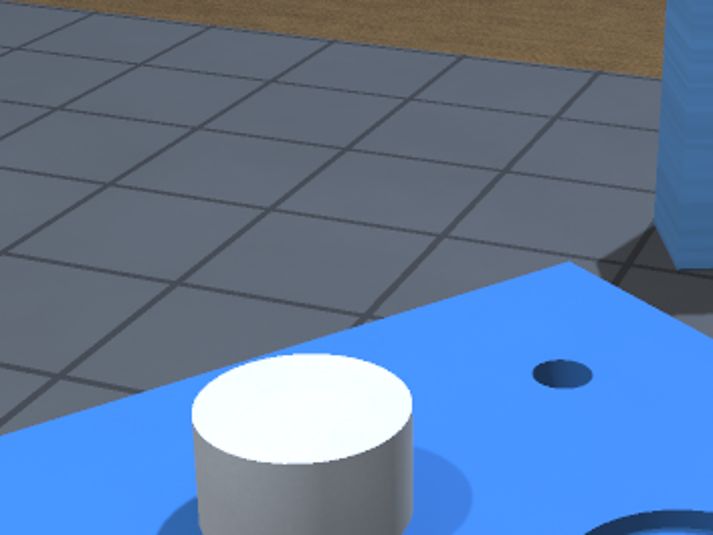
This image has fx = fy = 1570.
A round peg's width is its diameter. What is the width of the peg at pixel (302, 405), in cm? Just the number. 4
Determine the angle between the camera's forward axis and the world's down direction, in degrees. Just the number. 65
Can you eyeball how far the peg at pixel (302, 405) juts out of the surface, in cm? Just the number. 2
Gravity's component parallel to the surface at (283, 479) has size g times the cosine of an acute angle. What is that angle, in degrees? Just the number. 0
